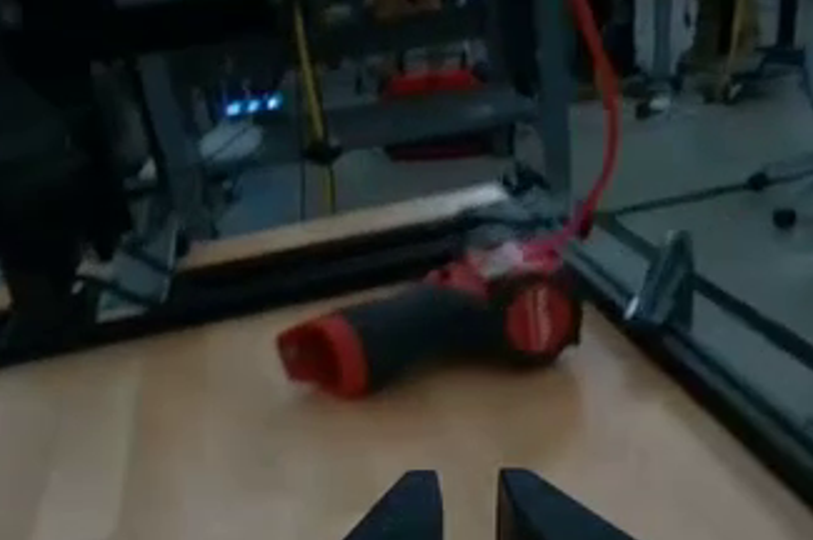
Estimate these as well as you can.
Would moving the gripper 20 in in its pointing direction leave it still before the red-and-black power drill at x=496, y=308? no
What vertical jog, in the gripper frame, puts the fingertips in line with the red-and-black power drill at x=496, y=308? down by 2.9 in
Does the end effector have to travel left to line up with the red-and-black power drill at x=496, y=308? no
